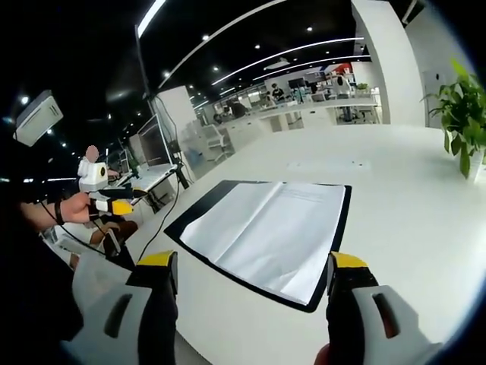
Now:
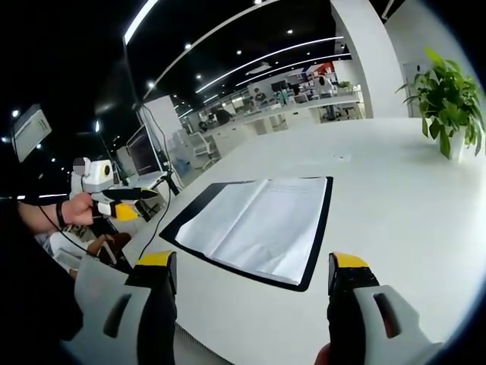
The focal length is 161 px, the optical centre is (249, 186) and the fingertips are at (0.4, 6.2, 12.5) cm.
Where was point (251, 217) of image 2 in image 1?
[262, 223]
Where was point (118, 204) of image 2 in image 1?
[115, 200]
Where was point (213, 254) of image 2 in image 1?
[219, 261]
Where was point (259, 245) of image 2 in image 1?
[269, 256]
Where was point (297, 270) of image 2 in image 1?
[307, 290]
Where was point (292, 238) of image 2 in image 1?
[305, 253]
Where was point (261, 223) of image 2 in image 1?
[273, 231]
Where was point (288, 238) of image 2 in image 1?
[300, 253]
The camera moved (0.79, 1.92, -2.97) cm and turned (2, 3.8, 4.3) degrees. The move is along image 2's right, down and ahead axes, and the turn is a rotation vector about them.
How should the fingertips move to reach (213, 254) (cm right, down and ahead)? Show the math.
Match in image 1: (219, 261)
Lens distortion: small
With the camera's turn undone = (219, 261) rotated by (-2, -3.8, -4.3) degrees = (213, 272)
Parallax in y = 272 - 254 = 18 px
Pixels from centre = 272 - 186 = 86 px
Depth = (focal length · move down - pixels from centre · move ahead) / parallax = (161 · 1.92 - 86 · (-2.97)) / 18 = (309.12 - (-255.42)) / 18 = 564.54 / 18 = 31.4 cm
Right of the camera ≈ -7.5 cm
Down from the camera ≈ 14.4 cm
Offset = (right, down, depth) - fingertips = (-7.5, 14.4, 31.4) - (0.4, 6.2, 12.5) = (-7.9, 8.2, 18.9) cm
If I closed now, would that point be between the fingertips? no
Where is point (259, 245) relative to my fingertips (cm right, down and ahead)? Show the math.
Match in image 1: (269, 256)
Lens distortion: too large to triangulate
Depth by eye ≈ 29.2 cm
Right of the camera ≈ 2.0 cm
Down from the camera ≈ 11.3 cm
Offset = (right, down, depth) - fingertips = (2.0, 11.3, 29.2) - (0.4, 6.2, 12.5) = (1.6, 5.1, 16.7) cm
If I closed now, would that point be between the fingertips? no
